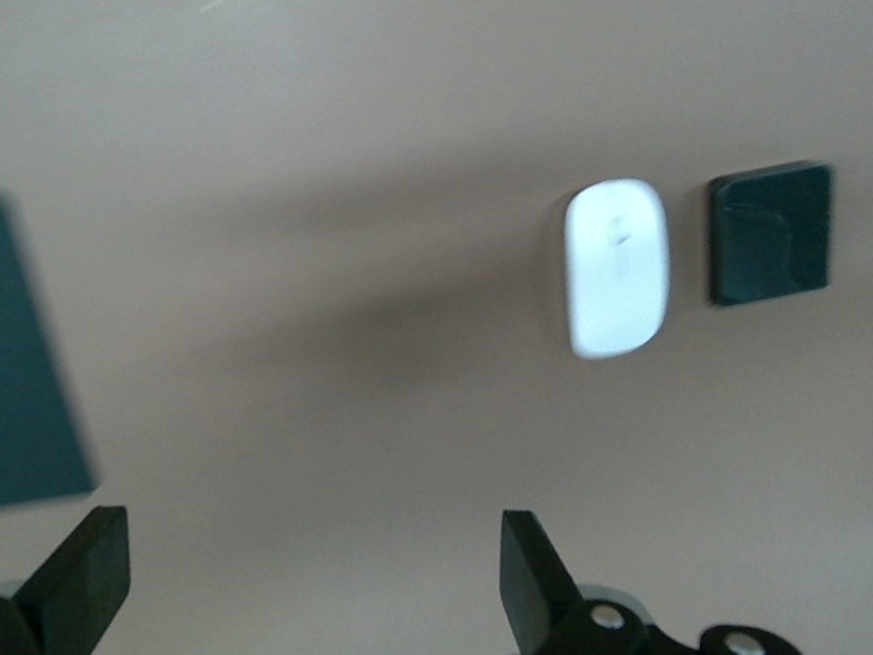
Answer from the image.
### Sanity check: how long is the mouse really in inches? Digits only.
4.6

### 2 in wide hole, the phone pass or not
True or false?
false

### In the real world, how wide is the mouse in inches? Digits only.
2.7

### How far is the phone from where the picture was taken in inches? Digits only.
15.8

